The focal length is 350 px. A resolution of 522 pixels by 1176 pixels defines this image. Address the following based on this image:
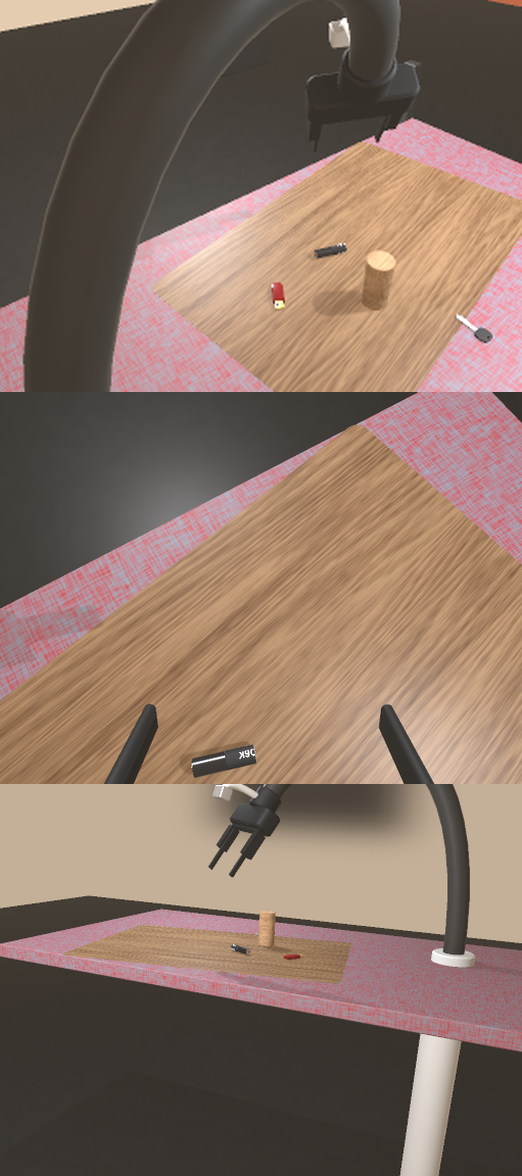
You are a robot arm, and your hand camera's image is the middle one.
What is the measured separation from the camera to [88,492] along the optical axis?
1121 millimetres

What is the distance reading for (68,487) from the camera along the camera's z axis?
3.677 ft

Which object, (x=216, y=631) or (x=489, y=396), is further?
(x=489, y=396)

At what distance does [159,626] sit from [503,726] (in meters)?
0.32

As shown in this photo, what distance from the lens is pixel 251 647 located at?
312 mm

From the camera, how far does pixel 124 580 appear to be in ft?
1.05

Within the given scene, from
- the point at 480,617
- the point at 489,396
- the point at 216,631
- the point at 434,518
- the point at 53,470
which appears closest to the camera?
the point at 216,631

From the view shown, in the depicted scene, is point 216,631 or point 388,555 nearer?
point 216,631

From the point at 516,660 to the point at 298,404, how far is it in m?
1.23

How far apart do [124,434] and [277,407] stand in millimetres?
556

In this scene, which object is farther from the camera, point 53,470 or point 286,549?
point 53,470

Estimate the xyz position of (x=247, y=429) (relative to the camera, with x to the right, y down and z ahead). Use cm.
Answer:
(-5.1, -56.9, 123.8)

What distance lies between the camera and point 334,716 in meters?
0.30

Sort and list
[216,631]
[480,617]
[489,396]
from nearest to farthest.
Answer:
1. [216,631]
2. [480,617]
3. [489,396]

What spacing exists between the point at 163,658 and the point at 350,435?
310 millimetres

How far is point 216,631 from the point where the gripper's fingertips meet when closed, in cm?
18.6

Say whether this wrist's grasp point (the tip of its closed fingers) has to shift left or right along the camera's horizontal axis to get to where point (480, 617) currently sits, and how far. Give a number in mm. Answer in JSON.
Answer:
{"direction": "right", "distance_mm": 212}

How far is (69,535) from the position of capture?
42.28 inches

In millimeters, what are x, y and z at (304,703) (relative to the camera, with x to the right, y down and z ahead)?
(38, 101, 301)

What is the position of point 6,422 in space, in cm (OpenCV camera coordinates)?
(-86.2, -56.1, 117.2)

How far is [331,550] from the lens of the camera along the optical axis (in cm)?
34.5

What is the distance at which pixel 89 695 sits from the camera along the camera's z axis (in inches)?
11.42

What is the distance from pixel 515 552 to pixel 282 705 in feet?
0.95

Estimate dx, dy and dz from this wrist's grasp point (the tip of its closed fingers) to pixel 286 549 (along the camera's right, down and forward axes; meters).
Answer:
(0.023, -0.087, 0.209)

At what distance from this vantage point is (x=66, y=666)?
296mm

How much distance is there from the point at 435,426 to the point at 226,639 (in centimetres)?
34.2
